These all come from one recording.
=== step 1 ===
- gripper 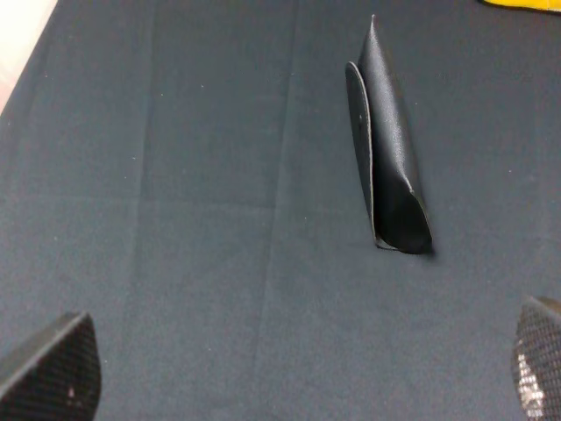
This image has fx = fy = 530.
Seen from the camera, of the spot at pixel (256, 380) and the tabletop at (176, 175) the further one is the tabletop at (176, 175).
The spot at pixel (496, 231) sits 39.8 centimetres from the camera.
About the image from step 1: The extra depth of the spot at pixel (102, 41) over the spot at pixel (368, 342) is 12.9 centimetres.
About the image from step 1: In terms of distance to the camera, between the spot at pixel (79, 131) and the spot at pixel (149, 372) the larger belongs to the spot at pixel (79, 131).
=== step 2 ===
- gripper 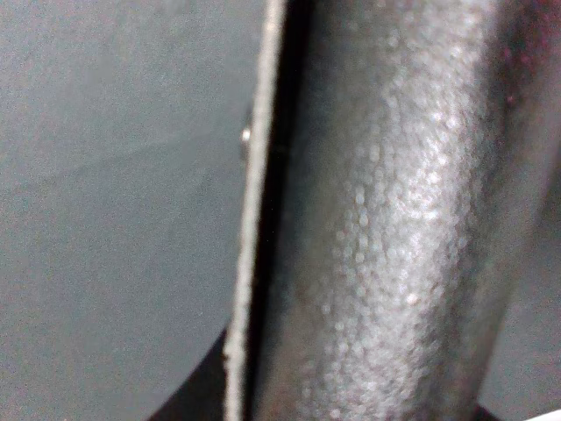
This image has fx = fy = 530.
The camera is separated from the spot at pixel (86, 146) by 31.3 centimetres.
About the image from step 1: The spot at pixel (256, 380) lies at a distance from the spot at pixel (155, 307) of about 8.3 centimetres.
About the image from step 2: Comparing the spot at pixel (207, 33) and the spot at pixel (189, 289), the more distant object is the spot at pixel (189, 289).
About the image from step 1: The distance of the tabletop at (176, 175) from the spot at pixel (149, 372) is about 14.8 centimetres.
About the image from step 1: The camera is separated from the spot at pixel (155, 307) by 35.8 centimetres.
